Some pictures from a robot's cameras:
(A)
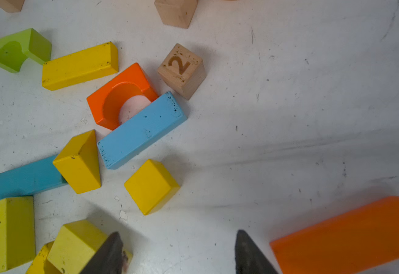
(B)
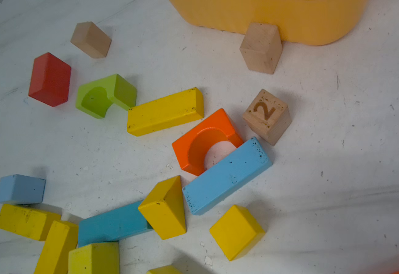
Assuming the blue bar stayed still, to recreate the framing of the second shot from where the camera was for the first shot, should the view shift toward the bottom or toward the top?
Toward the top

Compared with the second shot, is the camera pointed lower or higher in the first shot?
Lower

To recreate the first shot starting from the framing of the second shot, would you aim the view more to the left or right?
Right

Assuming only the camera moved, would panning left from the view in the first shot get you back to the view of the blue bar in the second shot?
Yes

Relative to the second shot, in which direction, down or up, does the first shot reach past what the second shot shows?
Down

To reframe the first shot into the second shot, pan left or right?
Left

